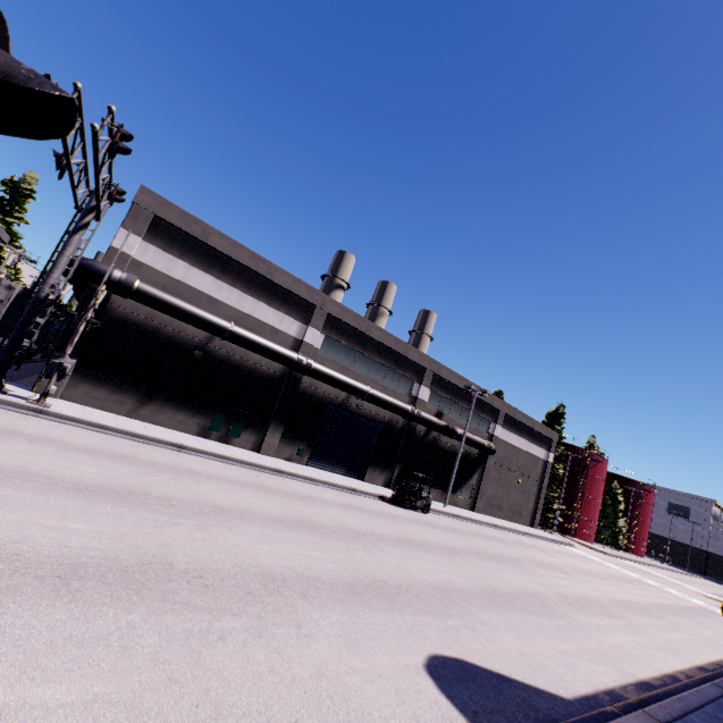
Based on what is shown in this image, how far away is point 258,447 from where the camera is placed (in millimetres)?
21993

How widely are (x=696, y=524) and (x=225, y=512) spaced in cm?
10863

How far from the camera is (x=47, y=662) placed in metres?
3.47

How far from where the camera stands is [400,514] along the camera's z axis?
19.4 metres

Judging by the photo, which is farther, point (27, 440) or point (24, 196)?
point (24, 196)

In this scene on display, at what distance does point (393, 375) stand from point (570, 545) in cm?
2693

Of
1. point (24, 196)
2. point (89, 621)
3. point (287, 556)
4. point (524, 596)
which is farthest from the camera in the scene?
point (24, 196)

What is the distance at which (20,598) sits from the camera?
4.15 m

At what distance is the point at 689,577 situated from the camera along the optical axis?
56.2m

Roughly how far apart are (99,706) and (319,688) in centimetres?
234

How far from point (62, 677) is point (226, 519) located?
19.6ft

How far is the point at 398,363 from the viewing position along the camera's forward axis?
28334mm

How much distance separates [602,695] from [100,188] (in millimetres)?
19019

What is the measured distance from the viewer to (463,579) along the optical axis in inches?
444

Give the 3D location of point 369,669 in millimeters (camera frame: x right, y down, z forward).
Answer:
(110, 4334, 5117)

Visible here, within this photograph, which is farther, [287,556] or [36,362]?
[36,362]

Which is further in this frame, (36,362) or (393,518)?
(36,362)

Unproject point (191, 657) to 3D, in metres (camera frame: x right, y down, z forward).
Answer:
(-1.95, 3.40, 4.16)

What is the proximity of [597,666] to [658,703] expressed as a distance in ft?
5.30

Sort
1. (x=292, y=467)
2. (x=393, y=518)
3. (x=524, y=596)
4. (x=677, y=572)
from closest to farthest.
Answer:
(x=524, y=596) < (x=393, y=518) < (x=292, y=467) < (x=677, y=572)

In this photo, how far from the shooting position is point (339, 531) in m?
11.8

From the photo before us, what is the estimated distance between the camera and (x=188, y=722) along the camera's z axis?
3.37 meters

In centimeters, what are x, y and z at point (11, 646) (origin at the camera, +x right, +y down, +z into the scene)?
(-338, 276, 351)
